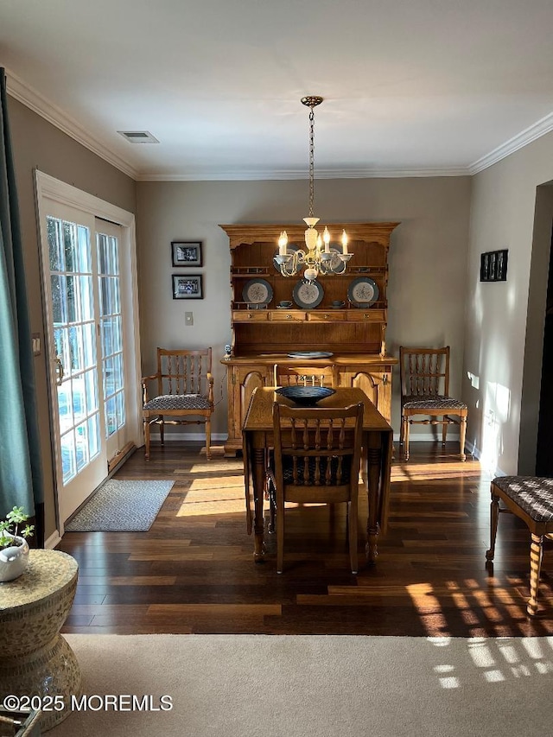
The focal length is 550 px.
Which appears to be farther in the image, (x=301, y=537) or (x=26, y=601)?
(x=301, y=537)

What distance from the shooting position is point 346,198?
17.0ft

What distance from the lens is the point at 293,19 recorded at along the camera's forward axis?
216cm

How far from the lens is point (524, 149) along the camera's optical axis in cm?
398

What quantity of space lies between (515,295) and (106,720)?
3.68 meters

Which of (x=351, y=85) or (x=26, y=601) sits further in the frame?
(x=351, y=85)

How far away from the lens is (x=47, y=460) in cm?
328

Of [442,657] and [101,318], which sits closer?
[442,657]

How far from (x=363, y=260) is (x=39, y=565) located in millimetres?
4081

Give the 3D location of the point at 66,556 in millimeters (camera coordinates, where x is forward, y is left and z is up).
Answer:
(2148, 820, -737)

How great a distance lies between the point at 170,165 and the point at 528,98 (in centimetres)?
295

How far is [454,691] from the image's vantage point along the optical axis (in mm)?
2096

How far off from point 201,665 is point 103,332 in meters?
2.89

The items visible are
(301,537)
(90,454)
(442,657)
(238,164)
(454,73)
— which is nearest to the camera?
(442,657)

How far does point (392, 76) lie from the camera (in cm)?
276

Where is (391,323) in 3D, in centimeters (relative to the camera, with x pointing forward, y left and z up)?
(535, -112, 44)

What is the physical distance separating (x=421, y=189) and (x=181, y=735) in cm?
472

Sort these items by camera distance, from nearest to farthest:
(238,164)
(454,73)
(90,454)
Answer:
(454,73) < (90,454) < (238,164)

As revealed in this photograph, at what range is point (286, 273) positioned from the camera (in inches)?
146

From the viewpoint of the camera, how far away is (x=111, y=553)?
318 cm

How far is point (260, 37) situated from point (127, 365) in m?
3.38

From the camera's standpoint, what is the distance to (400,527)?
349 centimetres

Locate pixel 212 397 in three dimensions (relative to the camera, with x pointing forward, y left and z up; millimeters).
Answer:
(5168, 598, -269)
